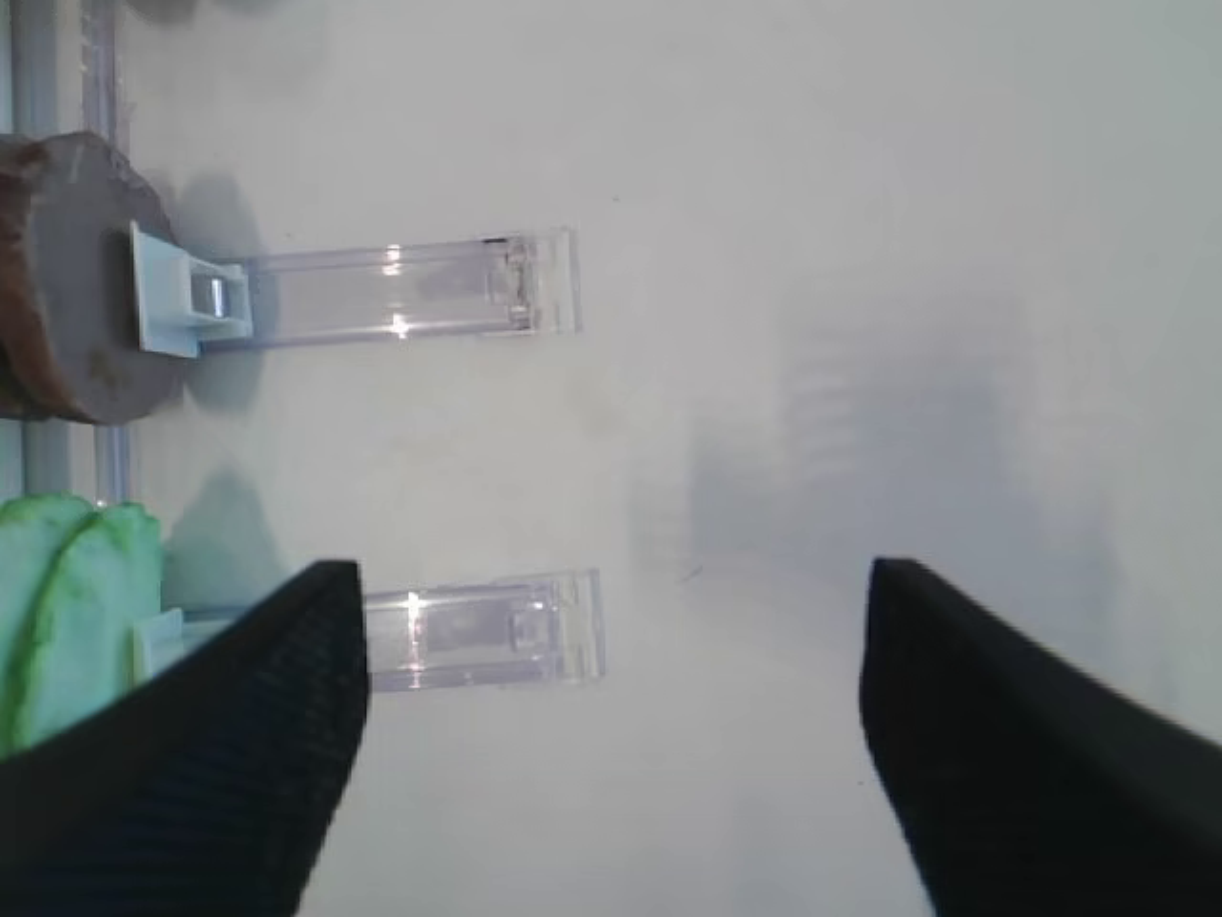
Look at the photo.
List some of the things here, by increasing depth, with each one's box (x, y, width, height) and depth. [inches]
- green plush object: [0, 495, 94, 262]; 10.1 in
- green plush object: [11, 504, 151, 247]; 10.3 in
- brown round object: [0, 134, 187, 290]; 10.5 in
- white plastic clip: [132, 222, 122, 135]; 11.8 in
- clear plastic rail: [145, 569, 460, 123]; 13.3 in
- clear plastic rail: [204, 229, 375, 123]; 13.4 in

